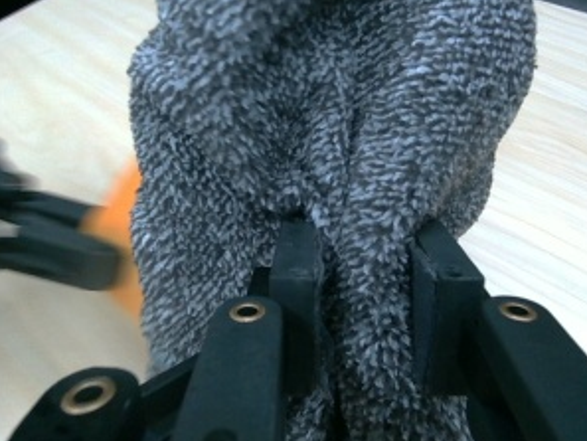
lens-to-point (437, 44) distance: 8.0 centimetres
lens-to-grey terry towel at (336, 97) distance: 8.9 centimetres
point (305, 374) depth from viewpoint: 7.6 centimetres
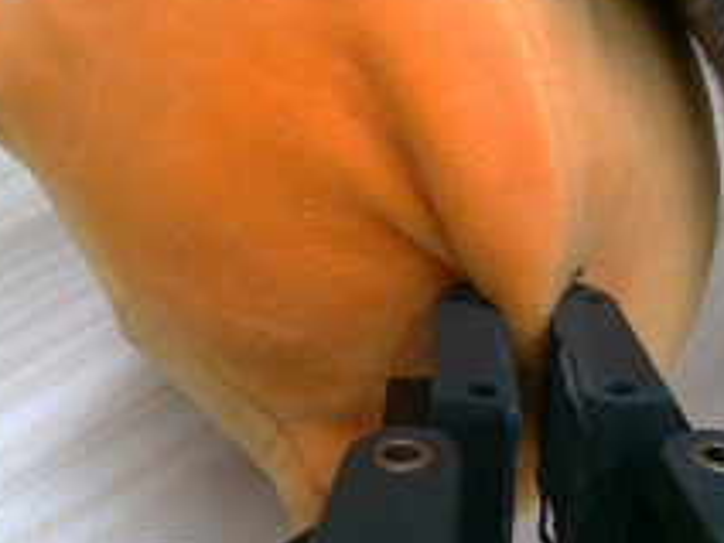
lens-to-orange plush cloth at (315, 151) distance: 9.3 centimetres
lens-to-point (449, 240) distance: 9.5 centimetres
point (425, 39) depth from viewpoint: 8.7 centimetres
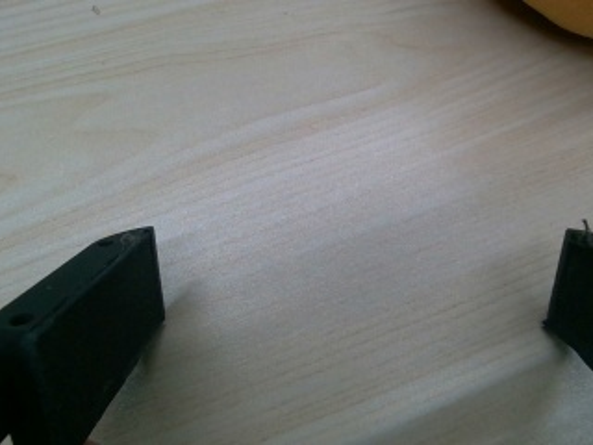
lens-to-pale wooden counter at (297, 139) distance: 12.3 centimetres
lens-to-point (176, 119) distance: 13.0 centimetres
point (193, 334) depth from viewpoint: 9.9 centimetres
